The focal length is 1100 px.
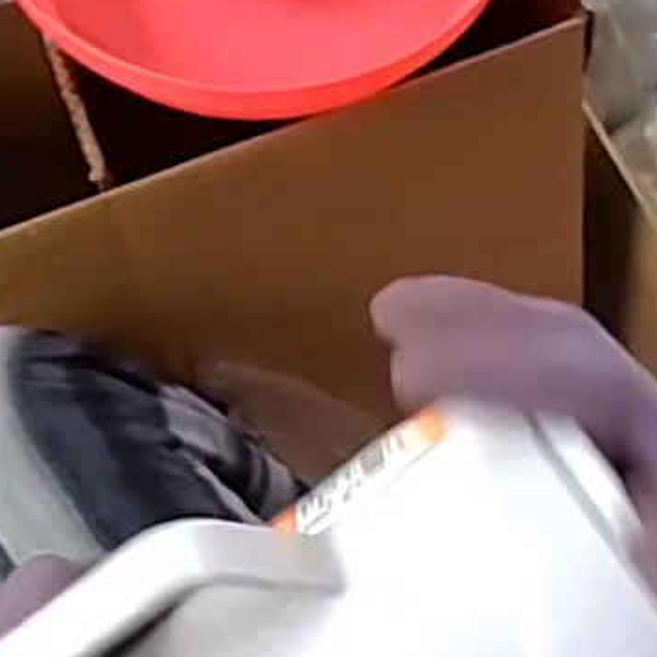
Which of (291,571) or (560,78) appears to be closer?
(291,571)

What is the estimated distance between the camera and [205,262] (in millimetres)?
504

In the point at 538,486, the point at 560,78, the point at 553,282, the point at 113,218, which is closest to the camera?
the point at 538,486

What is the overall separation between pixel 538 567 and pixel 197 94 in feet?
0.963

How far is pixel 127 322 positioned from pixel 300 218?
0.308 feet

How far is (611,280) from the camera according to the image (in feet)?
2.155

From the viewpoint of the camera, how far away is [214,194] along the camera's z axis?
18.96 inches

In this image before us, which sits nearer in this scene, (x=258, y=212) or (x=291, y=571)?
(x=291, y=571)

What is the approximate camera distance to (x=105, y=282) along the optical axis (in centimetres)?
48.2

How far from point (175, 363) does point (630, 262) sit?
28.1cm

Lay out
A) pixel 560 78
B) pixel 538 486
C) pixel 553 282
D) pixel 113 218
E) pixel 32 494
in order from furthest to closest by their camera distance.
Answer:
1. pixel 553 282
2. pixel 560 78
3. pixel 113 218
4. pixel 32 494
5. pixel 538 486

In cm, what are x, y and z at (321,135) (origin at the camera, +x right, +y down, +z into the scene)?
(-0.3, -8.7, 49.1)

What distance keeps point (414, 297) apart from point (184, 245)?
0.217m

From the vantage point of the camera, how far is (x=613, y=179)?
0.632 m

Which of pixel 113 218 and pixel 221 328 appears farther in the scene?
pixel 221 328

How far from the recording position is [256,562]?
260 millimetres

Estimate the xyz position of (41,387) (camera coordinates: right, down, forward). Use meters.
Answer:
(-0.102, 0.021, 0.389)

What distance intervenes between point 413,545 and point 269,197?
0.270 meters

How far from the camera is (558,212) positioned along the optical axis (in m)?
0.561

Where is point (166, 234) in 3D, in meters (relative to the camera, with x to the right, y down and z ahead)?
(-0.071, -0.041, 0.483)

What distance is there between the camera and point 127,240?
0.472 m

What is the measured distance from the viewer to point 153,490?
392 millimetres

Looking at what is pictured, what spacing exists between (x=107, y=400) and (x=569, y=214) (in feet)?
0.905
